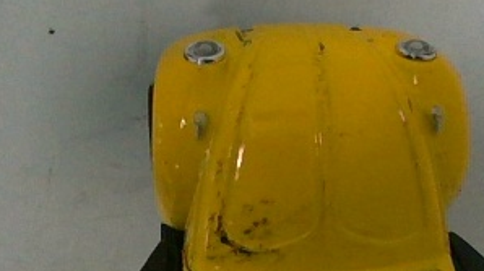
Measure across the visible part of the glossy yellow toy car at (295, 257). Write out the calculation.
Physical size ~ 3.4 cm
Edges: (183, 259), (448, 256)
Apparent size = sqrt((448 - 183)**2 + (259 - 256)**2) = 265 px
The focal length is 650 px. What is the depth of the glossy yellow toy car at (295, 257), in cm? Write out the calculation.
Distance from the camera = focal length * physical size / apparent size = 650 * 3.4 / 265 = 8.3 cm
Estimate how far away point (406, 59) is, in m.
0.089
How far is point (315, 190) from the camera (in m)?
0.080
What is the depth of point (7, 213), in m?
0.104
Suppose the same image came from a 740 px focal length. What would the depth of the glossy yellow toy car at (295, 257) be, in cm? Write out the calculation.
Distance from the camera = focal length * physical size / apparent size = 740 * 3.4 / 265 = 9.5 cm
